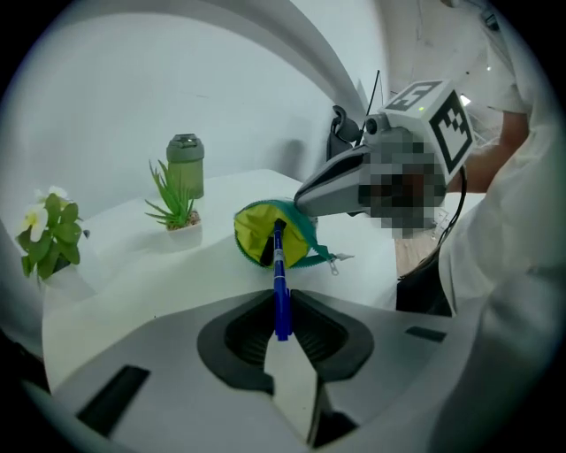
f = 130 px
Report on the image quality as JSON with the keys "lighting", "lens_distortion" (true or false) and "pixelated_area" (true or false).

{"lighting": "bright", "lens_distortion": true, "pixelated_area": true}

Which is nearest the camera out of pixel (277, 130) and the pencil pouch at pixel (261, 233)?

the pencil pouch at pixel (261, 233)

How far away does pixel (312, 290) sit from the point where this was shot? Report lengths in m. A rough figure will do.

0.17 m

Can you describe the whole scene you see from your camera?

A white table against a pale wall holds two small potted plants, a green bottle-like container and an open green and yellow zippered pouch. A blue pen is held in the gripper at the bottom, pointing into the pouch, while a second gripper device with black-and-white square markers reaches in from the right. A person in white clothing is partly visible at the right edge.

Pixel (317, 115) is how far from the pencil pouch at pixel (261, 233)? Report lengths in m. A rough figure will do.

1.08 m

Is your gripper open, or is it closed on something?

Closed on a blue pen

